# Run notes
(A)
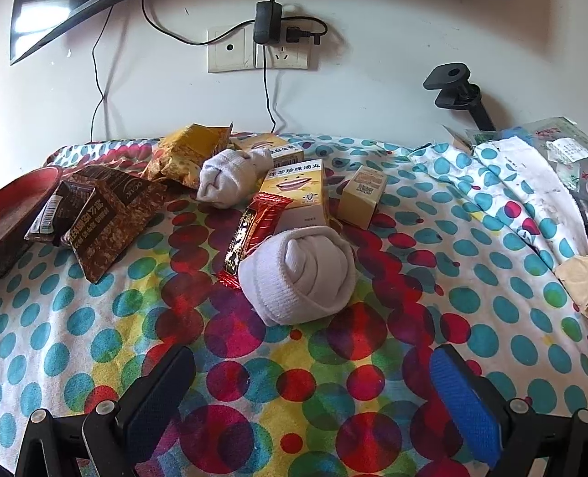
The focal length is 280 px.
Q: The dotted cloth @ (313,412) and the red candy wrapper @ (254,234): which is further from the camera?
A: The red candy wrapper.
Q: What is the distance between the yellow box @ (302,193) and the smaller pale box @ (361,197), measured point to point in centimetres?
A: 4.9 centimetres.
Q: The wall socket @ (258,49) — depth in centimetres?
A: 37.8 centimetres.
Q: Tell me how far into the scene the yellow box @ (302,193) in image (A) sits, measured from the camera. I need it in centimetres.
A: 19.4 centimetres.
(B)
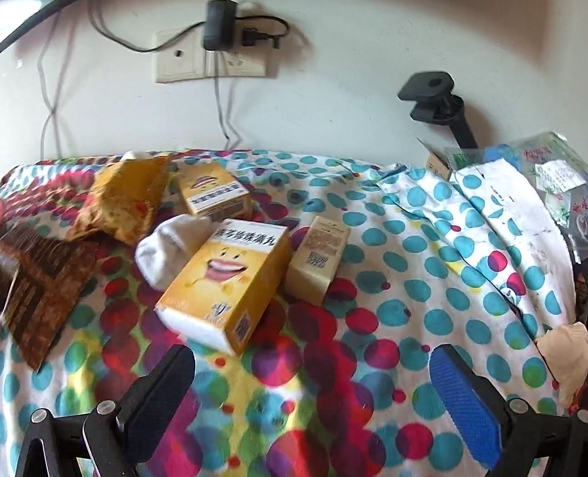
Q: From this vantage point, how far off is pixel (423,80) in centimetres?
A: 29.5 centimetres.
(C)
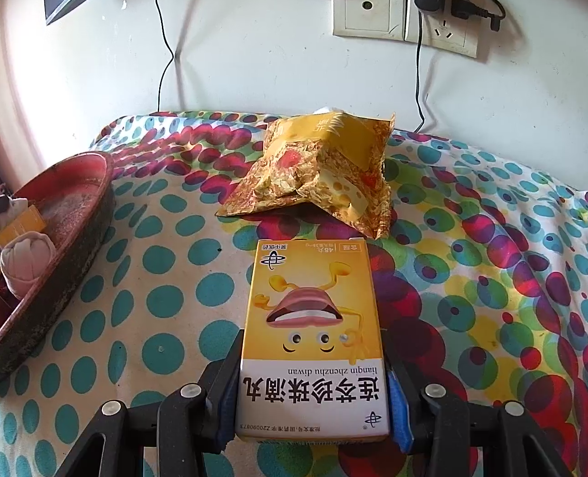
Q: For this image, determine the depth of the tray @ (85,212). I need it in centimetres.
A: 17.3 centimetres.
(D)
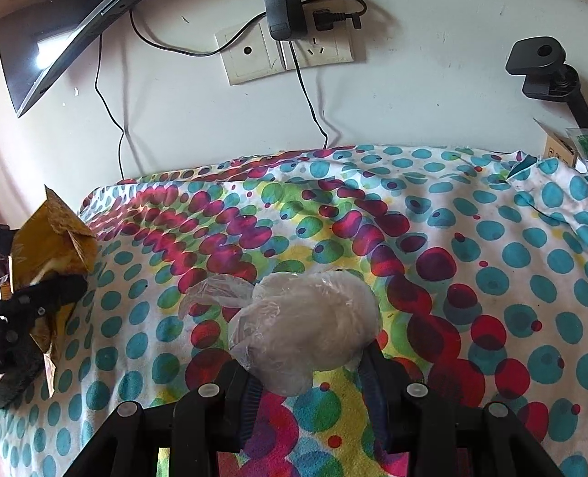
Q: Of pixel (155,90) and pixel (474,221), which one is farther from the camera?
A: Pixel (155,90).
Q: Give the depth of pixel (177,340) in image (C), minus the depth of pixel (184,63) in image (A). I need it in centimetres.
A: -26.5 centimetres.
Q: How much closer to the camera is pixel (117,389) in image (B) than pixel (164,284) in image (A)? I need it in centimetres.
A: 4.8 centimetres.
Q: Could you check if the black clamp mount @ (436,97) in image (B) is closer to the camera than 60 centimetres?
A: Yep.
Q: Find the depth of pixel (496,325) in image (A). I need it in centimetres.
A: 14.0 centimetres.
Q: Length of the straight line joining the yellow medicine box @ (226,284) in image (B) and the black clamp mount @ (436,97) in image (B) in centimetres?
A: 30.8 centimetres.
